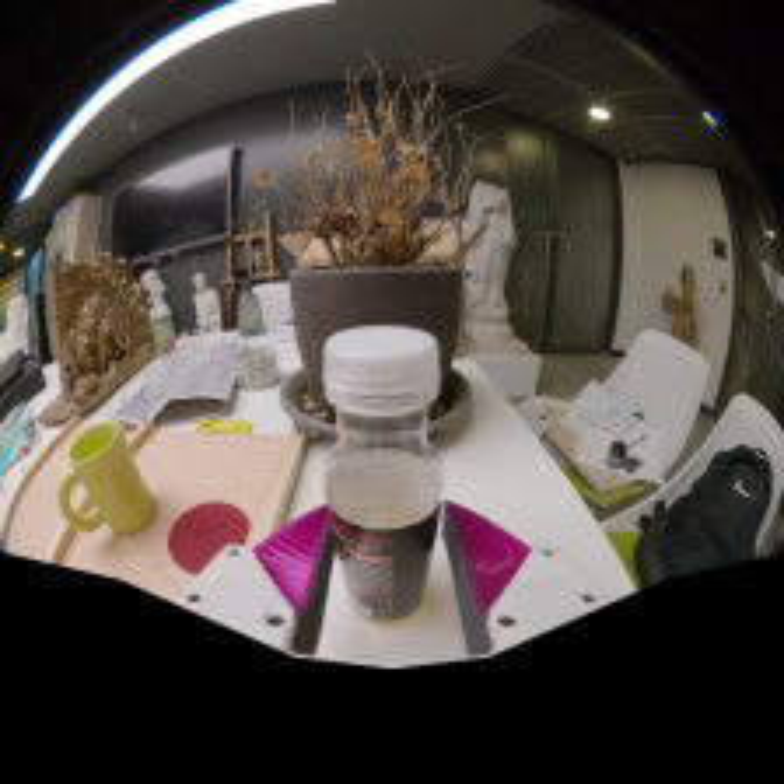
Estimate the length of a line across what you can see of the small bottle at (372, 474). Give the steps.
Actual size ≈ 4.0 cm
Edge pixels: (327, 474), (439, 474)
Size in the image = 439 − 327 = 112 px
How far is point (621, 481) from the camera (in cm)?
60.4
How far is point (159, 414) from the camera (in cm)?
40.6
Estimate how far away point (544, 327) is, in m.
2.906
